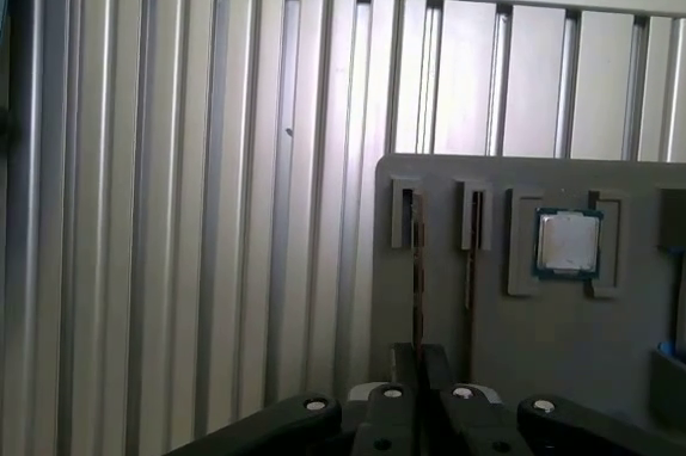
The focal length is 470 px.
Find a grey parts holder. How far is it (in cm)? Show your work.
Position in the image: (577, 339)
Opposite edges: (374, 283), (674, 295)
Size in pixels = √((674 − 374)² + (295 − 283)²) = 300 px
True size ≈ 16.8 cm
Distance = focal length × true size ÷ size in pixels = 470 × 16.8 ÷ 300 = 26.3 cm
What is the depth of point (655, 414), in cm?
26.4
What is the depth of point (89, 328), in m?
0.267
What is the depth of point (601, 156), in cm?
26.5
